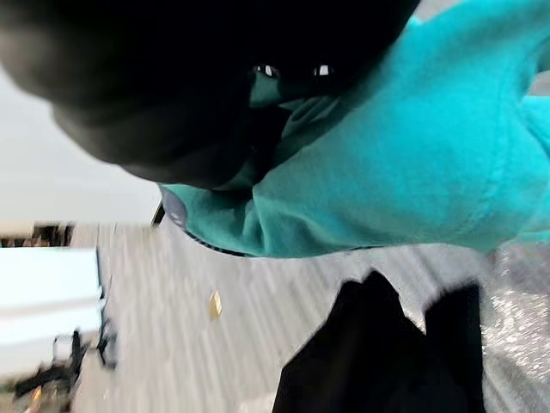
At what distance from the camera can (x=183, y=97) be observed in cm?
6.2

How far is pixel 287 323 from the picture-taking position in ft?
2.889

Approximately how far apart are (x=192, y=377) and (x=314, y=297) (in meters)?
0.770

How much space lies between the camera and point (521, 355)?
1.461ft

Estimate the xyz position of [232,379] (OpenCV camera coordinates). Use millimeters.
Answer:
(-139, 635, 1011)

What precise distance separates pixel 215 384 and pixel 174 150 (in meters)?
1.237

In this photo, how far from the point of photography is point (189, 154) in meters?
0.074

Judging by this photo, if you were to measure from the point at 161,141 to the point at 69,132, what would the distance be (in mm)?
25

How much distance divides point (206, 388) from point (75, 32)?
131.9cm

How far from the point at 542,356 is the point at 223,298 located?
36.22 inches

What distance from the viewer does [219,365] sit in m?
1.060

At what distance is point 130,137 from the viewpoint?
65mm

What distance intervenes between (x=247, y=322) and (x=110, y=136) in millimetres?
1011

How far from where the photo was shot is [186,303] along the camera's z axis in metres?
1.260

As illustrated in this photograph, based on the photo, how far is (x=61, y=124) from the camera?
6.5 cm

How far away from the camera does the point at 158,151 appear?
0.230ft

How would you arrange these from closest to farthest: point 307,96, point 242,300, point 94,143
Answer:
point 94,143, point 307,96, point 242,300

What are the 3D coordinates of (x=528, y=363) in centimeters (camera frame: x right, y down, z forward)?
(45.3, 25.5, 43.7)

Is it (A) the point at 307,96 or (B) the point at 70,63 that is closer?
(B) the point at 70,63

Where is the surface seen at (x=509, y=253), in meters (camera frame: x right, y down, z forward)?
(0.444, 0.068, 0.474)

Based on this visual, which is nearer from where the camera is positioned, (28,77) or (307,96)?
(28,77)

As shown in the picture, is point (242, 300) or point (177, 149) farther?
point (242, 300)

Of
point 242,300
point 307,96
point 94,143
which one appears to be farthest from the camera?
point 242,300
